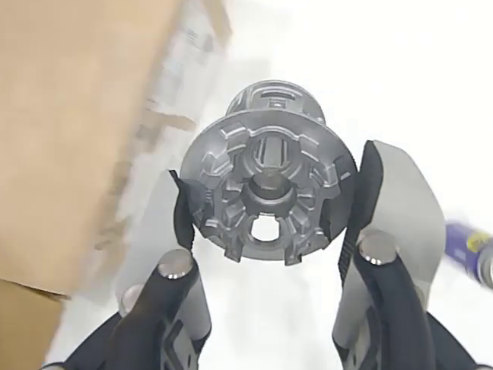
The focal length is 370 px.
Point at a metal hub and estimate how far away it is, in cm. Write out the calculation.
Position in the image: (267, 168)
Edges: (213, 242), (326, 125)
Size in the image = sqrt((326 - 213)**2 + (242 - 125)**2) = 163 px
Real size ~ 5.1 cm
Distance = focal length * real size / size in the image = 370 * 5.1 / 163 = 11.6 cm
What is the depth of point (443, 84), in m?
0.383
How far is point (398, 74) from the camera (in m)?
0.382
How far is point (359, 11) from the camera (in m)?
0.381
